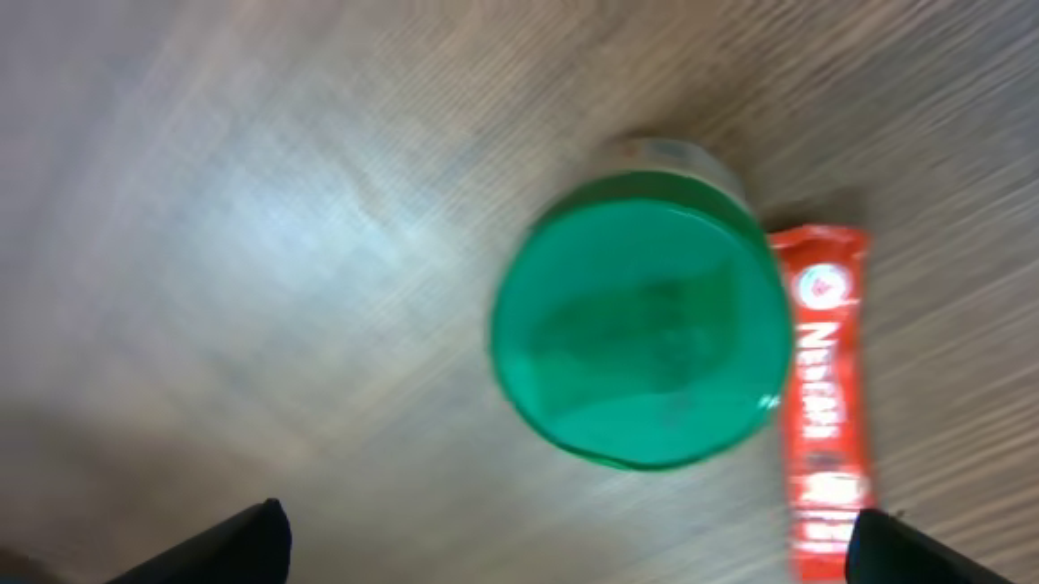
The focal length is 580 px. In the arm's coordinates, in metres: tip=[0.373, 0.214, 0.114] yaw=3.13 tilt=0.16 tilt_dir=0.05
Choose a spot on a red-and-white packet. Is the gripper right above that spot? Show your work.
Red-and-white packet: pixel (821, 251)
Going straight down, the gripper lands at: (597, 401)
Offset right in the image ≈ 0.062 m
Offset up in the image ≈ 0.014 m
Image right, in the arm's axes = (cos(yaw), sin(yaw)) = (cos(3.13), sin(3.13)) = (-1.000, 0.012)
Image up, in the arm's axes = (-sin(yaw), cos(yaw)) = (-0.012, -1.000)
Move = offset right × image right + offset up × image up = 0.062 × (-1.000, 0.012) + 0.014 × (-0.012, -1.000) = (-0.062, -0.013) m
Goal = tip + move = (0.373, 0.214) + (-0.062, -0.013) = (0.311, 0.201) m
Distance to move = √((-0.062)² + (-0.013)²) = 0.063 m
Lined up (within 0.02 m)? 0.063 ≥ 0.02, so no
